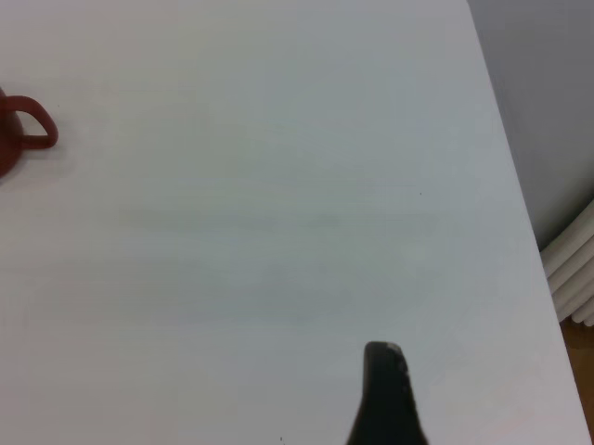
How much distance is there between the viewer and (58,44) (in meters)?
0.636

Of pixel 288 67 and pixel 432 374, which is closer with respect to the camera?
pixel 432 374

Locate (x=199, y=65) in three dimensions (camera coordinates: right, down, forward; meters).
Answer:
(-0.105, -0.183, 0.641)

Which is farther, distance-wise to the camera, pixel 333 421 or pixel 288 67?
pixel 288 67

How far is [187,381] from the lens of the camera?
45.8 centimetres

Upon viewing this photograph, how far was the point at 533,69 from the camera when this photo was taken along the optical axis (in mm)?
936

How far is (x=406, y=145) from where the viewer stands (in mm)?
609

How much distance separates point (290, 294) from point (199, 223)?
0.112m

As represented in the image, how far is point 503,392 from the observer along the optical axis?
47.8 centimetres

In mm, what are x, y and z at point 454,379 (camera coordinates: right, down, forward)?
(137, 129, 480)

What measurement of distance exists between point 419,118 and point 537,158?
63.7 centimetres

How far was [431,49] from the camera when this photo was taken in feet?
2.264

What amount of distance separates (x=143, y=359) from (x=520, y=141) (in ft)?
2.933

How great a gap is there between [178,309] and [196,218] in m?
0.093

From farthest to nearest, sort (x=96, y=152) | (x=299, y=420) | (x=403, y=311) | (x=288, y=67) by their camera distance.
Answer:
(x=288, y=67) > (x=96, y=152) > (x=403, y=311) > (x=299, y=420)

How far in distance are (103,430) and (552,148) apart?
1007 millimetres

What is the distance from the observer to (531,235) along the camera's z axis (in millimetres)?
563

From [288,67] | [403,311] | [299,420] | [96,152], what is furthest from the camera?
[288,67]

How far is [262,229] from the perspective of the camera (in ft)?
1.765

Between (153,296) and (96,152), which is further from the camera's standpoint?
(96,152)

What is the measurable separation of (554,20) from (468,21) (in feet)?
0.704

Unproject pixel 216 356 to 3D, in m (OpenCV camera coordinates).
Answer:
(-0.063, 0.108, 0.471)

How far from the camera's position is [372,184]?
1.894 ft
